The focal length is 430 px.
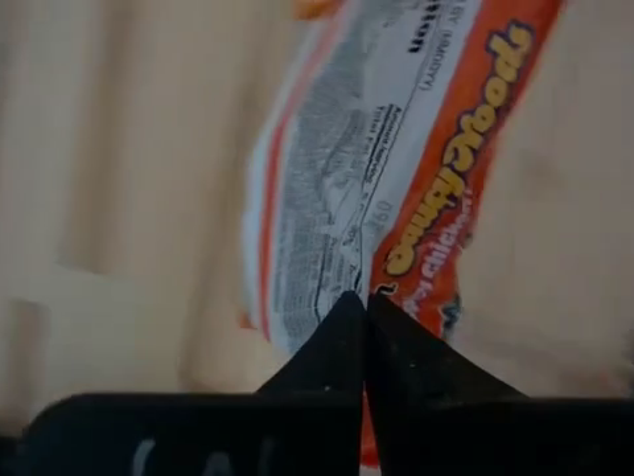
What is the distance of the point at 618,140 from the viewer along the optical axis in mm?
268

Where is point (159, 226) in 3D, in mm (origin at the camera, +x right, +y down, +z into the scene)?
(-99, -7, 272)

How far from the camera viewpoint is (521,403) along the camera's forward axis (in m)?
0.036

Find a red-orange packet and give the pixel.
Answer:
[398, 172]

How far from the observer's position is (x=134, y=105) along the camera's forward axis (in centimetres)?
25.8

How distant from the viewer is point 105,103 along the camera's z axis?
0.257m

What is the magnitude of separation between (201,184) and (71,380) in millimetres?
161

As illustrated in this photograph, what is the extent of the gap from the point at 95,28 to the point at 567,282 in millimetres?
336

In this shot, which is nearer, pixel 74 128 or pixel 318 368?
pixel 318 368

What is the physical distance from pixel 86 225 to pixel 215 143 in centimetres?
9.7

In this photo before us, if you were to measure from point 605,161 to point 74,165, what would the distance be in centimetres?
33.5

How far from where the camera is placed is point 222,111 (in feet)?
0.851

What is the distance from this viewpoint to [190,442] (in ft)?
0.114

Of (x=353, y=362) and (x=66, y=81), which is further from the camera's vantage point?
(x=66, y=81)

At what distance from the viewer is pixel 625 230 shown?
0.915ft

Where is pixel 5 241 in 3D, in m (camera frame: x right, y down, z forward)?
(-0.196, 0.002, 0.271)

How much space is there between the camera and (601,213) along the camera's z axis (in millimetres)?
276

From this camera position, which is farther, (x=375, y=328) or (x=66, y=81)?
(x=66, y=81)
